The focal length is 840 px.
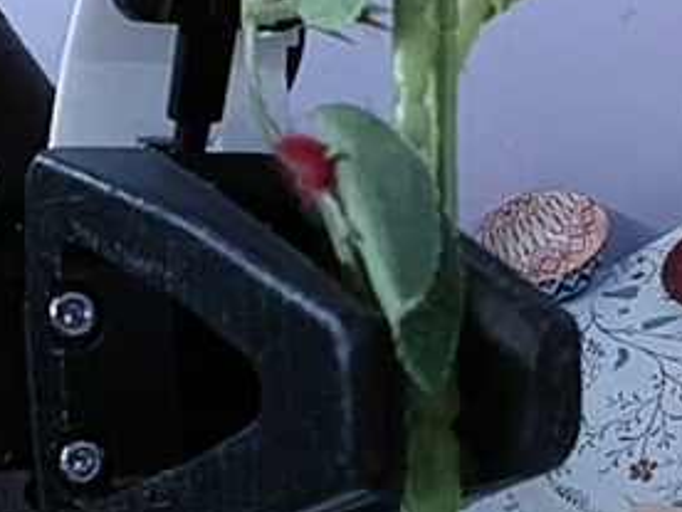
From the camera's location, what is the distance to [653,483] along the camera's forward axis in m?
0.444

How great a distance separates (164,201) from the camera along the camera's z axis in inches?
3.92

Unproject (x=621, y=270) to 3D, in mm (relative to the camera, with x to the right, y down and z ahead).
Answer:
(231, 10, 669)

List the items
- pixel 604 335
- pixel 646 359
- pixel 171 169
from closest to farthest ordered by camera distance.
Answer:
1. pixel 171 169
2. pixel 646 359
3. pixel 604 335

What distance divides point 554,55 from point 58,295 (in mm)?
645

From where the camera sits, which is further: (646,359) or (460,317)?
(646,359)

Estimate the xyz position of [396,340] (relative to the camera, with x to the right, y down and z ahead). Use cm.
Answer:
(0.5, 0.8, 7.7)

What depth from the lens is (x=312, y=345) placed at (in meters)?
0.077

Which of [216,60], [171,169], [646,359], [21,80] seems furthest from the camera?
[646,359]

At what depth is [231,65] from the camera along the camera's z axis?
145mm

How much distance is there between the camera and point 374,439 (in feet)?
0.240

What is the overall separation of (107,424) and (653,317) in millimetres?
540

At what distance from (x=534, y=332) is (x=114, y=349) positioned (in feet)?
0.208

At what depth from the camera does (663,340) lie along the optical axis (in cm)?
55.9

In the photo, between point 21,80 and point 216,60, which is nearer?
point 216,60

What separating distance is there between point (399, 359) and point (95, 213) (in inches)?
2.00

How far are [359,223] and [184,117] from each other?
7.5 centimetres

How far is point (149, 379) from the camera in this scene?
11.6 cm

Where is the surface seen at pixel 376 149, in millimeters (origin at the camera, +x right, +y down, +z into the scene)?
(3, -10, 81)

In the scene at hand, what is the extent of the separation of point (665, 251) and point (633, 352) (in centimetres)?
13.9

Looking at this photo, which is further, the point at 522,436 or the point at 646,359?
the point at 646,359

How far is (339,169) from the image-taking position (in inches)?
3.21

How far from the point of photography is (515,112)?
0.702 m
